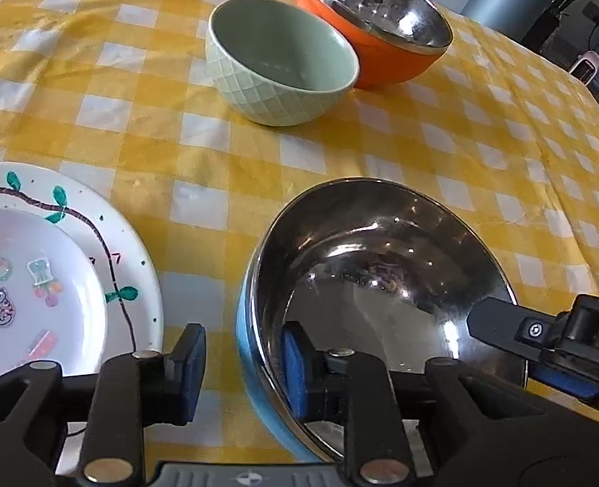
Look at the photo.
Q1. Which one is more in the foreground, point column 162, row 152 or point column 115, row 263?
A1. point column 115, row 263

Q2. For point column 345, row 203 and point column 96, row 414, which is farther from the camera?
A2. point column 345, row 203

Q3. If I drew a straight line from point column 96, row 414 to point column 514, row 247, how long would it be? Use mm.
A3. roughly 332mm

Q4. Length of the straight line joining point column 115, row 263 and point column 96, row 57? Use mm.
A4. roughly 164mm

